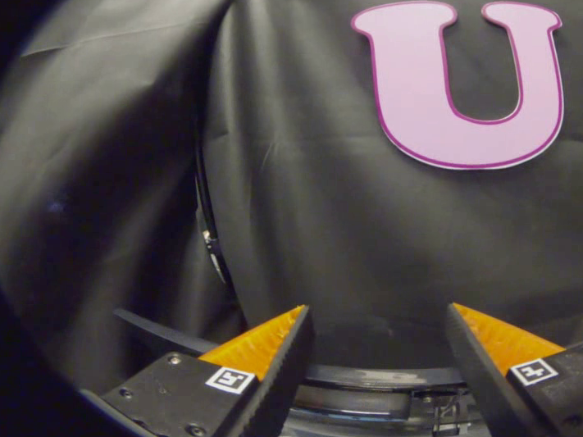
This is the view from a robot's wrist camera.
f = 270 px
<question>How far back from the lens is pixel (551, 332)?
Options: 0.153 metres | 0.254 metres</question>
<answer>0.254 metres</answer>
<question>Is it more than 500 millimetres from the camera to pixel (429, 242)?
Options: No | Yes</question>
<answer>No</answer>
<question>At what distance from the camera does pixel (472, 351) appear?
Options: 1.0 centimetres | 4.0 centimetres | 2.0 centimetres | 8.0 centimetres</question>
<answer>8.0 centimetres</answer>
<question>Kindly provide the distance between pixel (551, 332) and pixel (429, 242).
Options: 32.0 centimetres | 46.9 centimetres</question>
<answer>32.0 centimetres</answer>
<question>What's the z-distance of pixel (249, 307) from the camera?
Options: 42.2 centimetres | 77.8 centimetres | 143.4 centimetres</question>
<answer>42.2 centimetres</answer>
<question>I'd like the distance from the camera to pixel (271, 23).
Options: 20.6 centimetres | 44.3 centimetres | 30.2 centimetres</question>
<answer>30.2 centimetres</answer>
